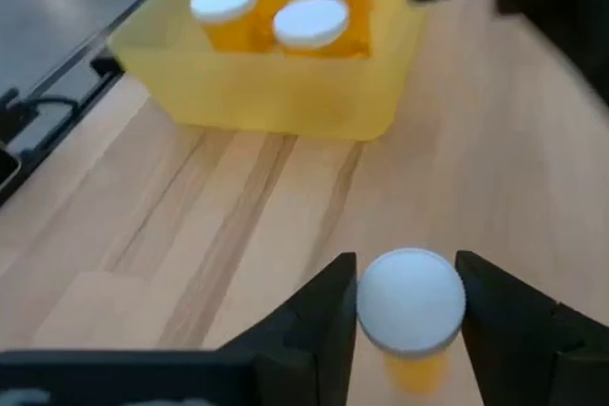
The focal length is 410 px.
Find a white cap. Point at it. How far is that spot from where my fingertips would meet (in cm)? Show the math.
Where the fingertips would meet: at (404, 267), depth ≈ 10.9 cm
White cap: at (409, 299), depth ≈ 9.4 cm
Forward = object depth - fingertip depth = 9.4 - 10.9 = -1.5 cm
Right of the fingertips ≈ 0.0 cm
Down from the fingertips ≈ 0.5 cm
Total distance = √(forward² + right² + down²) = √((-1.5)² + 0.0² + 0.5²) = 1.6 cm
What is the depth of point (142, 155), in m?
0.283
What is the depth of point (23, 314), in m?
0.216
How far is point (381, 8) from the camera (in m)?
0.363
